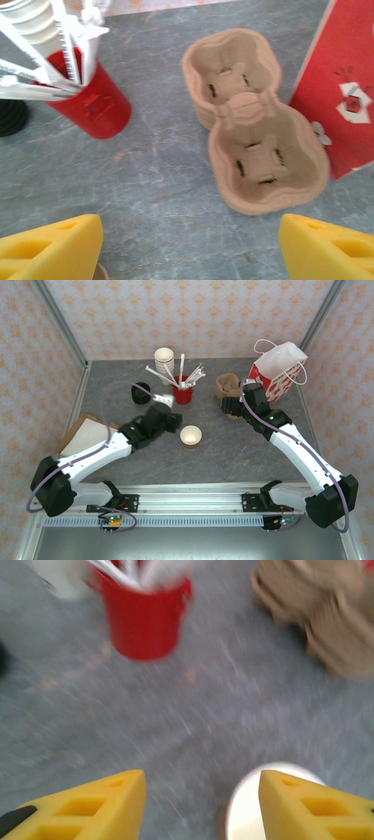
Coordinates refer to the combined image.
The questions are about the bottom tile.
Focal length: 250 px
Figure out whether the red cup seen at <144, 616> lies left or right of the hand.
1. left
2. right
1. left

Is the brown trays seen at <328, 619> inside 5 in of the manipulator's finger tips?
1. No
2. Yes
1. No

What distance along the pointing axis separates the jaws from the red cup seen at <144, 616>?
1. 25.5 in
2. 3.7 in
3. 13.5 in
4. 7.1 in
4. 7.1 in

